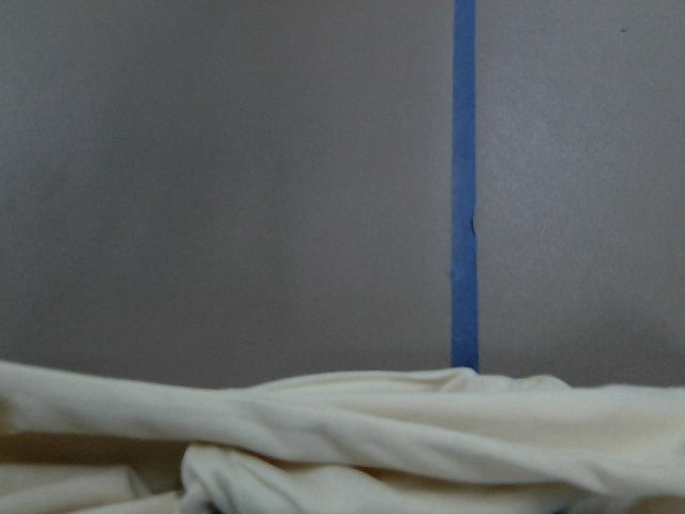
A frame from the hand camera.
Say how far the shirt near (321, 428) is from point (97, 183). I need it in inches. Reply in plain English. The distance separating the shirt near (321, 428) and point (97, 183) is roughly 5.6 in.
